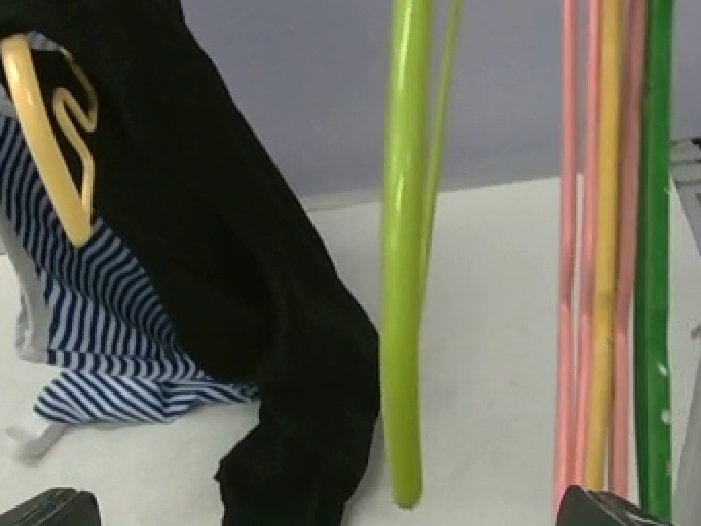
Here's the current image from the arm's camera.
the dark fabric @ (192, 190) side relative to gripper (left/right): Left.
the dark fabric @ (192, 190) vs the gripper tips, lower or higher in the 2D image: Higher.
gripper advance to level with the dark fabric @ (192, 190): 286 mm.
